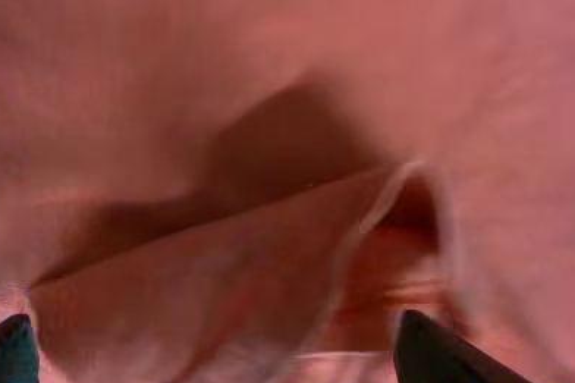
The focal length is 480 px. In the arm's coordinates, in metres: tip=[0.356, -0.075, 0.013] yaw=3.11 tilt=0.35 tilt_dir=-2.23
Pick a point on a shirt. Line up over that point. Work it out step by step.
Shirt: pixel (233, 273)
Where the gripper would land: (197, 292)
Gap right in the picture: about 0.009 m
Gap up in the picture: about 0.004 m
Picture right, in the arm's axes = (cos(yaw), sin(yaw)) = (cos(3.11), sin(3.11)) = (-1.000, 0.032)
Picture up, in the arm's axes = (-sin(yaw), cos(yaw)) = (-0.032, -1.000)
Move = gap right * picture right + gap up * picture up = 0.009 * (-1.000, 0.032) + 0.004 * (-0.032, -1.000) = (-0.009, -0.004) m
Goal = tip + move = (0.356, -0.075) + (-0.009, -0.004) = (0.347, -0.079) m
Length of the move = sqrt((-0.009)^2 + (-0.004)^2) = 0.010 m
Lined up already (within 0.02 m)? 0.010 < 0.02, so yes
